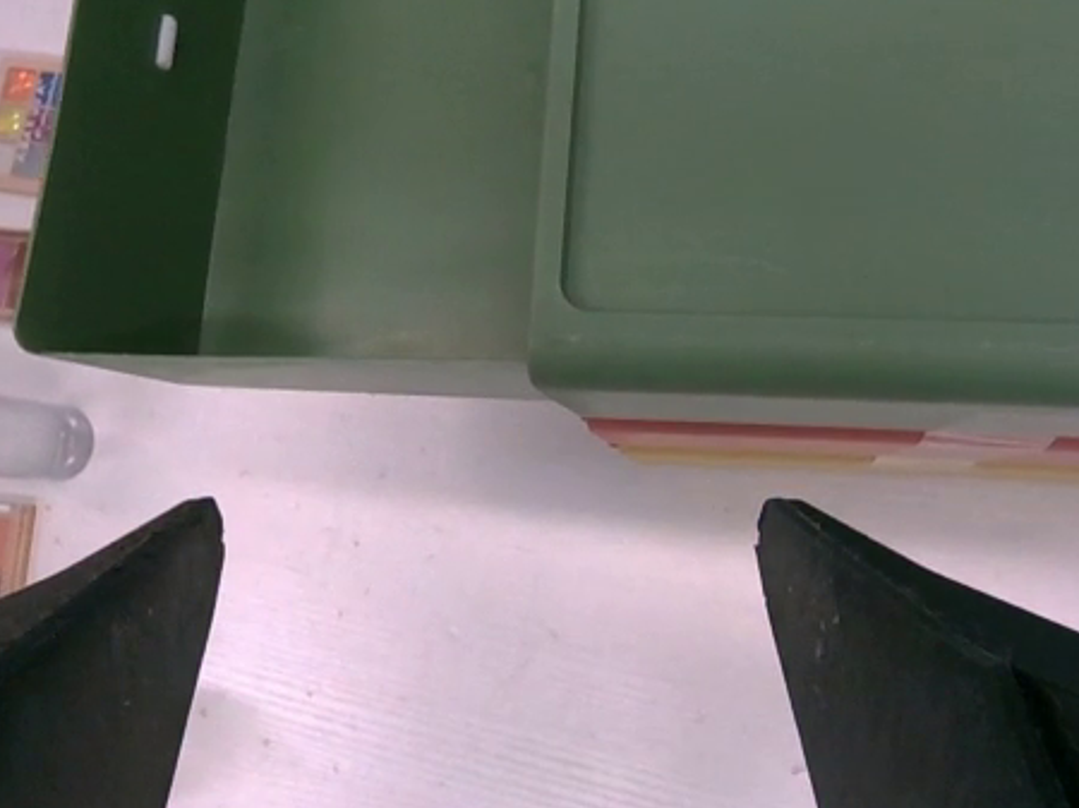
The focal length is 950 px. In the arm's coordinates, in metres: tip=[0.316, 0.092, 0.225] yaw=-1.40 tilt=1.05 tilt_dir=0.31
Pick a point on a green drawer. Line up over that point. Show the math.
Green drawer: pixel (320, 104)
Where the gripper would land: (628, 542)
Offset right in the image ≈ -0.070 m
Offset up in the image ≈ 0.124 m
Image right, in the arm's axes = (cos(yaw), sin(yaw)) = (cos(-1.40), sin(-1.40)) = (0.170, -0.985)
Image up, in the arm's axes = (-sin(yaw), cos(yaw)) = (0.985, 0.170)
Move = offset right × image right + offset up × image up = -0.070 × (0.170, -0.985) + 0.124 × (0.985, 0.170) = (0.110, 0.090) m
New position = tip + move = (0.316, 0.092) + (0.110, 0.090) = (0.426, 0.182) m
Distance to move = √(0.110² + 0.090²) = 0.142 m
Lined up before the move (within 0.02 m)? 0.142 ≥ 0.02, so no
